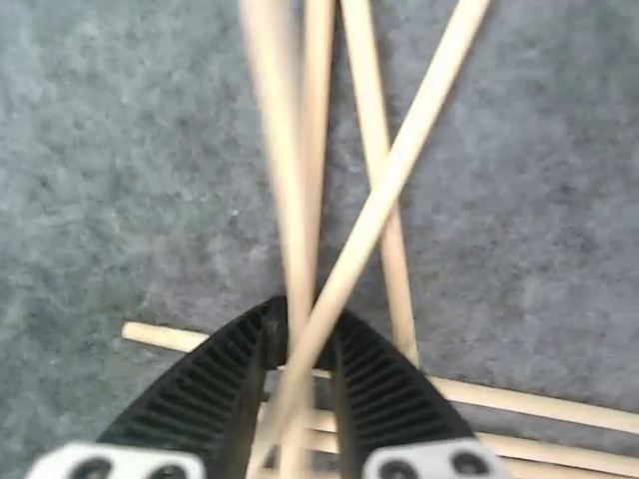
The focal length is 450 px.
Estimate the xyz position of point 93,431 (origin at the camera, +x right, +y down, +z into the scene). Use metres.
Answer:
(-0.070, 0.062, 0.144)

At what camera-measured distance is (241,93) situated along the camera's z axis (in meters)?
0.112

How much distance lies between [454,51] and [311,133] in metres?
0.038

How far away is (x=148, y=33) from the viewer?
10.8 cm

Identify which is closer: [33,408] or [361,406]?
[361,406]

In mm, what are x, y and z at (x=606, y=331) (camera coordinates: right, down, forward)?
(86, 28, 134)

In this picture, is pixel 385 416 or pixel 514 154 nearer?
pixel 385 416

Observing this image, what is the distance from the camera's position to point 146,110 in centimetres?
11.4

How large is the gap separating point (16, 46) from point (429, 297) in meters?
0.125

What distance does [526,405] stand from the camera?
0.462ft

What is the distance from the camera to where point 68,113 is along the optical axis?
0.377 feet

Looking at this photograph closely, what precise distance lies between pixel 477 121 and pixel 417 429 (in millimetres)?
75

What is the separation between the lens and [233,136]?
0.116 meters

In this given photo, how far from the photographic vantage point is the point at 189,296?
131mm

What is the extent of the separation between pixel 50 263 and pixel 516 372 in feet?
0.459

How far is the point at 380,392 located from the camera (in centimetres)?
9.4

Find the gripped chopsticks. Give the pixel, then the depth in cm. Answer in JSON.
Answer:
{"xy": [396, 164], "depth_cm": 11.3}

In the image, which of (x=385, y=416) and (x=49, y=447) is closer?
(x=385, y=416)
